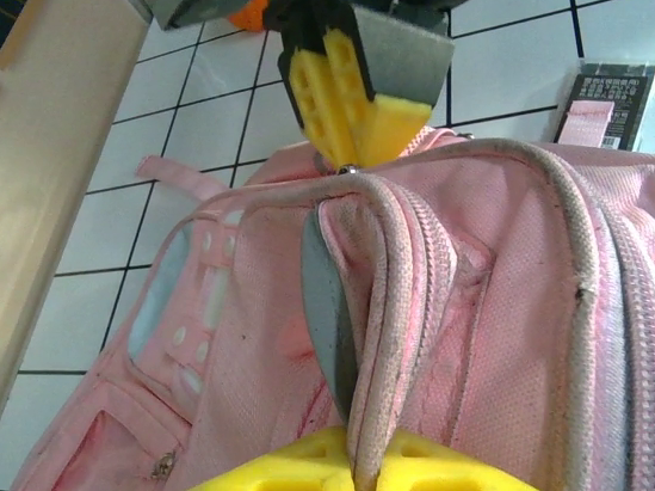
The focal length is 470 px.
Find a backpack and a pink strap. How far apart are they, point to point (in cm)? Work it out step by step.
Backpack: pixel (530, 301), depth ≈ 11.1 cm
Pink strap: pixel (585, 124), depth ≈ 31.6 cm
Difference in the image plane ≈ 16.2 cm
Depth difference = 31.6 - 11.1 = 20.5 cm
Distance = √(difference in the image plane² + depth difference²) = √(16.2² + 20.5²) = 26.1 cm
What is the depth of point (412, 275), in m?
0.092
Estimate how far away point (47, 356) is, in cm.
43.2
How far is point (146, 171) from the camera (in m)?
0.494
